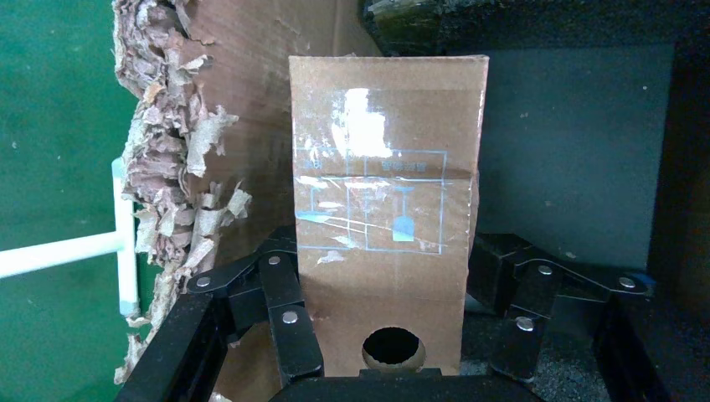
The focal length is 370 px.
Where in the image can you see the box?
(386,210)

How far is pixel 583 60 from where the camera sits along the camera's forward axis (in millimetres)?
278

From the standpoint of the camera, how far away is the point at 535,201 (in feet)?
0.99

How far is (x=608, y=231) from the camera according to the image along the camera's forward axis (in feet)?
0.96

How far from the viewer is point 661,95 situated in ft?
0.89

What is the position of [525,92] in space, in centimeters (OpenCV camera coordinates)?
(13.6, -9.1, 29.2)

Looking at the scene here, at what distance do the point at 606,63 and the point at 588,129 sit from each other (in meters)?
0.05

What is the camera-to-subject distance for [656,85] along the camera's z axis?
269 mm

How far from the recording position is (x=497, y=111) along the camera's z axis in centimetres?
29.9

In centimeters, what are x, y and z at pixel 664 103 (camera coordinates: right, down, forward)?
(23.1, -7.7, 27.1)

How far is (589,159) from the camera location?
0.944 feet

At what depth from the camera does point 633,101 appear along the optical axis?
0.900 feet

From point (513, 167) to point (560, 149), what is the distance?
3.8 centimetres

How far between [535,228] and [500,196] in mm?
39

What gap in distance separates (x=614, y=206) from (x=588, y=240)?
0.03m
